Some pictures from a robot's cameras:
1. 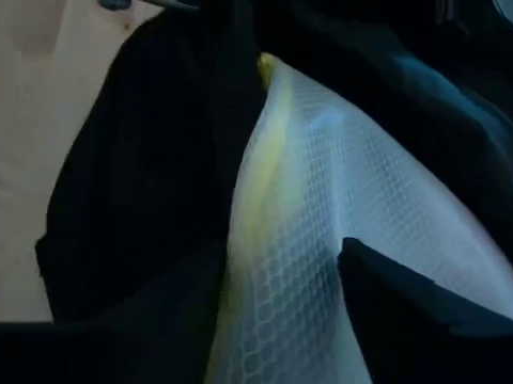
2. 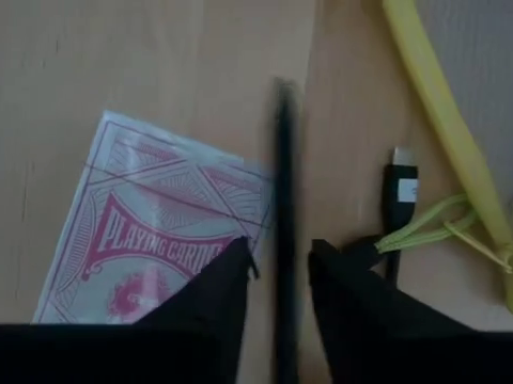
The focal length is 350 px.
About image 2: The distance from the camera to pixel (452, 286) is 14.9 cm.
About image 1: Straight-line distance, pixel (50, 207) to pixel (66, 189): 1.2 cm.
